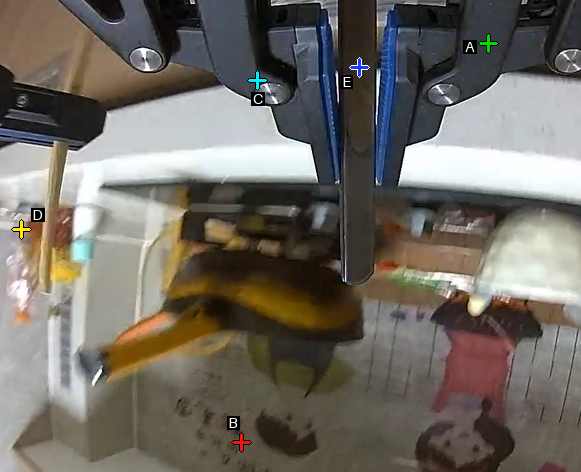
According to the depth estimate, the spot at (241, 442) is 92 cm from the camera.
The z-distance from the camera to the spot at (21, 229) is 86 cm.
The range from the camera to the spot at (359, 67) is 10 cm.
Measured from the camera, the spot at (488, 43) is 6 cm away.
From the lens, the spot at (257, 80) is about 8 cm away.
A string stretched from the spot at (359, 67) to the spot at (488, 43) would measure 4 cm.
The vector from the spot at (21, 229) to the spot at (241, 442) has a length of 76 cm.
